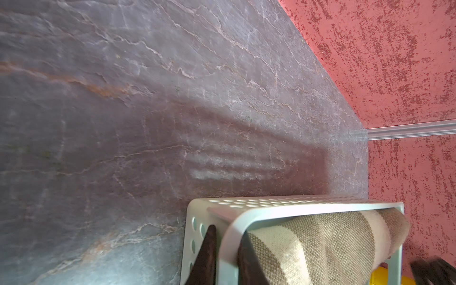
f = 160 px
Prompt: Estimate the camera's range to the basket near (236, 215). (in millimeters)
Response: ~85 millimeters

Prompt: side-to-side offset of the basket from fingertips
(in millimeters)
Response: right: 5 millimeters

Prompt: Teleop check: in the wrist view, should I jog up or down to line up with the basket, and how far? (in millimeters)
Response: up: 17 millimeters

